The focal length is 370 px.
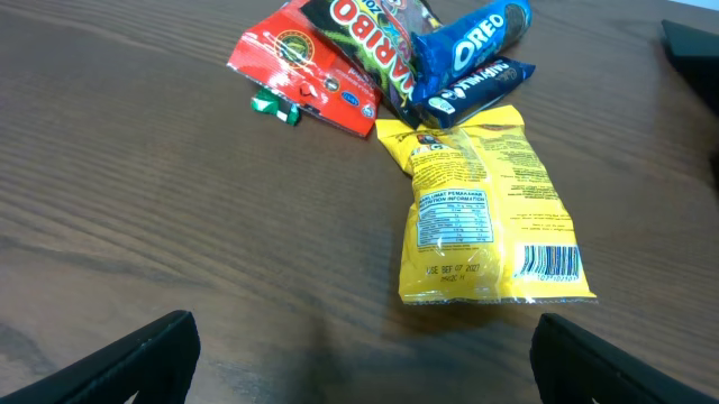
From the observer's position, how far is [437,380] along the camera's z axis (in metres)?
0.187

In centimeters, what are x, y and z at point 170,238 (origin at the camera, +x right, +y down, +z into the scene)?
(-11.6, 2.2, 21.9)

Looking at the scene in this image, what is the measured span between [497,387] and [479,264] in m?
0.064

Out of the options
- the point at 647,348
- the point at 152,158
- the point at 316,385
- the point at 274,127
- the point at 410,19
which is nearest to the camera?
the point at 316,385

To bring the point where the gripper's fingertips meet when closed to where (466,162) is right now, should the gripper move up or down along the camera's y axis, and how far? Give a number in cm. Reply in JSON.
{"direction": "up", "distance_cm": 5.8}

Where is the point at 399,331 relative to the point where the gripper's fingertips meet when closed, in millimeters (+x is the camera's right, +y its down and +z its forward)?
(21, 37, 105)

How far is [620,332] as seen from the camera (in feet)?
0.689

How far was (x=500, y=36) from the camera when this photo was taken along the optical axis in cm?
31.9

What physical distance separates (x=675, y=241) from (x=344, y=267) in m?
0.231

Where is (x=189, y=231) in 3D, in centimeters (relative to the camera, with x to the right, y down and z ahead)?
(-10.6, 1.8, 22.3)

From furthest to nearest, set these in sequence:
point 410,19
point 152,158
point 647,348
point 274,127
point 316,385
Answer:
point 410,19 → point 274,127 → point 152,158 → point 647,348 → point 316,385

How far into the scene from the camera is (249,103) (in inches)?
11.46

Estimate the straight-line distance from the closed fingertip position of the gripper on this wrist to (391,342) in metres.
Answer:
0.111

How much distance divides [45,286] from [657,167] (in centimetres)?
42.8

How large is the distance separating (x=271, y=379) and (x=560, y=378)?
0.466 ft

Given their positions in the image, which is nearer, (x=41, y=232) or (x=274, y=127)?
(x=41, y=232)

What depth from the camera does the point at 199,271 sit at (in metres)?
0.209

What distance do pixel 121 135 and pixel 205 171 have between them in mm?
72

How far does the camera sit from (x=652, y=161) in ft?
0.970

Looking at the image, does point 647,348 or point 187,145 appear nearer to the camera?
point 647,348

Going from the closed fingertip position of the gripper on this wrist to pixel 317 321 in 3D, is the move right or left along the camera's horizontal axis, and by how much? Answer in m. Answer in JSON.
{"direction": "left", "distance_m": 0.024}

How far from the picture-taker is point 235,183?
246mm

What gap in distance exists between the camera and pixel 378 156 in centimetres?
27.2

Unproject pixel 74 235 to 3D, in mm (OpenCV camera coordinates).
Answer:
(-171, 19, 214)

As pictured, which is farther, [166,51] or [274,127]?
[166,51]

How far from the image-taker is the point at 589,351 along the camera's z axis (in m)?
0.072

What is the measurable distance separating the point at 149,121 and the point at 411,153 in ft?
0.643
